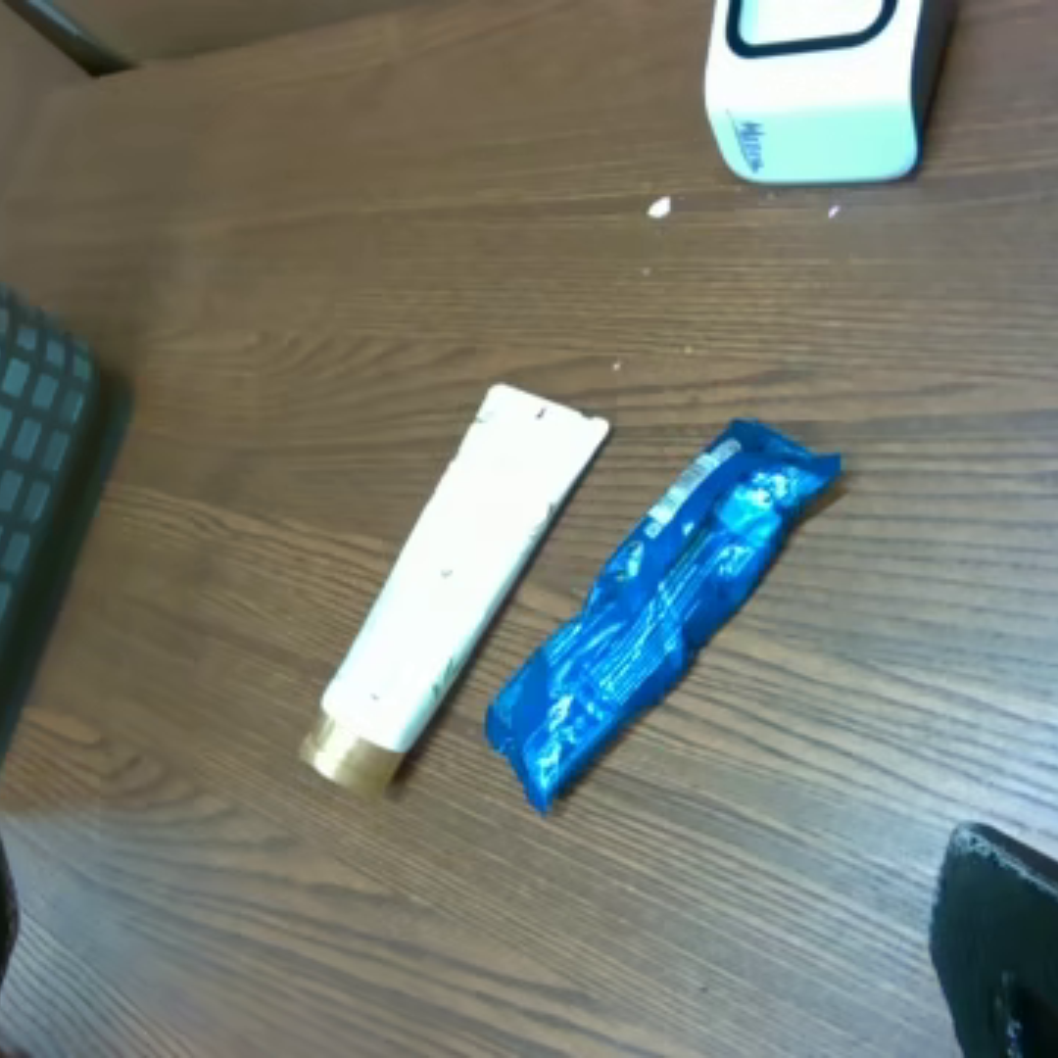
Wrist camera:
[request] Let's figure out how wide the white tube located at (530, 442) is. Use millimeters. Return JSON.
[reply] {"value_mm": 55}
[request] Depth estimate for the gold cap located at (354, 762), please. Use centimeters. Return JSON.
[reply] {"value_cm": 45.1}
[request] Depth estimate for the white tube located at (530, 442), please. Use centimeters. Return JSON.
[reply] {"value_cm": 47.7}
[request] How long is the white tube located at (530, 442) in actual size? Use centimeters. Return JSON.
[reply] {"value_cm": 21.1}
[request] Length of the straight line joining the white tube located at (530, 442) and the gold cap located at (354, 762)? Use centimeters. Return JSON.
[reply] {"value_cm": 17.8}
